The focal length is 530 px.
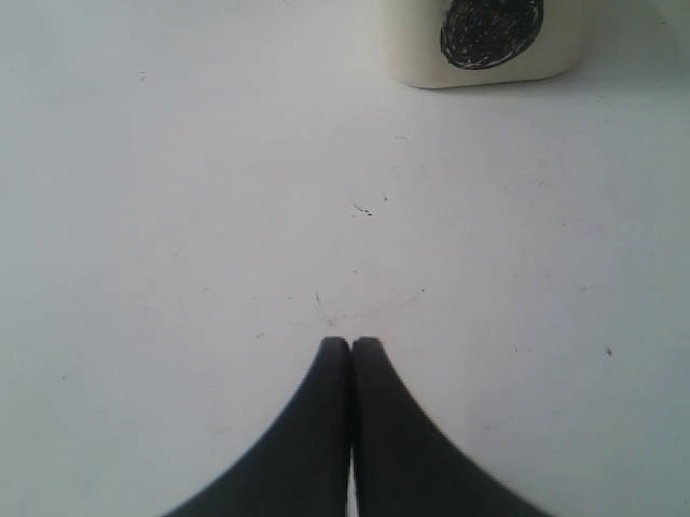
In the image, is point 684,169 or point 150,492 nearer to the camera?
point 150,492

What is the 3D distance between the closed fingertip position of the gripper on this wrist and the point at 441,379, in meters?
0.134

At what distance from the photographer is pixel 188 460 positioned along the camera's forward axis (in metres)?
0.226

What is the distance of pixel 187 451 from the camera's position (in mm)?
228

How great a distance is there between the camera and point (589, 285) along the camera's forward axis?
0.274m

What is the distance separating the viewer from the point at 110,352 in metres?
0.265

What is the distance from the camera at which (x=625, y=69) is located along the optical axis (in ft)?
1.357

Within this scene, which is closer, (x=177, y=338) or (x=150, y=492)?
(x=150, y=492)

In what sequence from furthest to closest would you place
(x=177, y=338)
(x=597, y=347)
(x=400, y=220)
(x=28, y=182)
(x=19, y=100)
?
(x=19, y=100)
(x=28, y=182)
(x=400, y=220)
(x=177, y=338)
(x=597, y=347)

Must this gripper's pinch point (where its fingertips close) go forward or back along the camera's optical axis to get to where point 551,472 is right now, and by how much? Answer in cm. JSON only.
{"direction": "forward", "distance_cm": 9.2}

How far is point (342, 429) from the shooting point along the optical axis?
8.2 centimetres

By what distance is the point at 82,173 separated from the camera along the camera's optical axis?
37.1cm

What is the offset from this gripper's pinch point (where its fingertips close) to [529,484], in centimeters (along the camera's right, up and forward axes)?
(7.1, -6.5, 8.9)

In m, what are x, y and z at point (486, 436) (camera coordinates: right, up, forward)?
(0.060, -0.084, 0.222)

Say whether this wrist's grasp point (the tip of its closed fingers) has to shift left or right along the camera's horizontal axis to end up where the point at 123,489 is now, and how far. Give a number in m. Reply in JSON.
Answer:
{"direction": "left", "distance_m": 0.092}

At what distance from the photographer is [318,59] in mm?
460

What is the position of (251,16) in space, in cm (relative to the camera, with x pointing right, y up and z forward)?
(-9.1, 21.7, 53.1)

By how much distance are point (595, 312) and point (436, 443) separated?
21.6 centimetres

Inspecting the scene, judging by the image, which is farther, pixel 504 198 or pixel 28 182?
pixel 28 182

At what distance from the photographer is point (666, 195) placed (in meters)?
0.316

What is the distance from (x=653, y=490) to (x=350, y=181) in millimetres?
224

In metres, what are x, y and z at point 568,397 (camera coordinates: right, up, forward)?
(0.098, -0.071, 0.232)

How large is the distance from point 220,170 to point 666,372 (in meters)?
0.280

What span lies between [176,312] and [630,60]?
15.22 inches

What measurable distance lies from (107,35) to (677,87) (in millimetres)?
500

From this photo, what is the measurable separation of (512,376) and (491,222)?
0.328 ft

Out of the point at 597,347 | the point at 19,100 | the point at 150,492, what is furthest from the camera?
the point at 19,100
